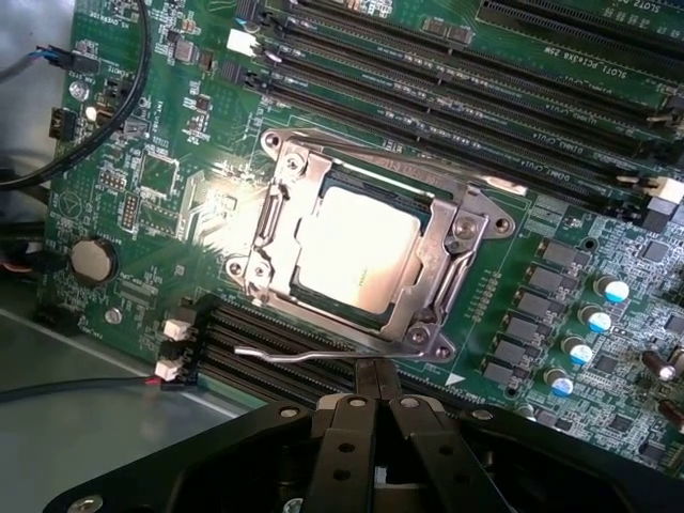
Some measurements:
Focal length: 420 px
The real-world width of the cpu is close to 4 centimetres.
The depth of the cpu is 16 centimetres.
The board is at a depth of 18 centimetres.
